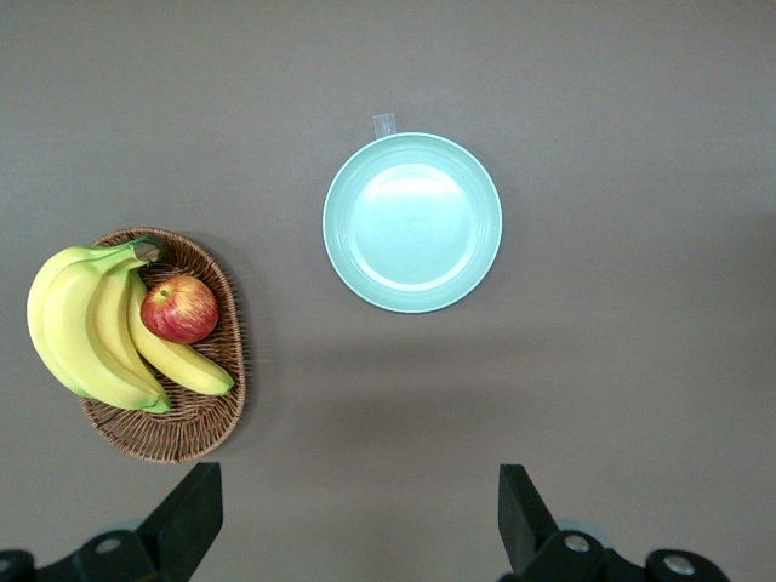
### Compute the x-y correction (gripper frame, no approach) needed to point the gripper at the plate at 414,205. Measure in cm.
3.5 centimeters right, 13.2 centimeters up

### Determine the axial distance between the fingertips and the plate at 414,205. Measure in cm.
38.4 centimeters

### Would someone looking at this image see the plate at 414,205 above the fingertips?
yes

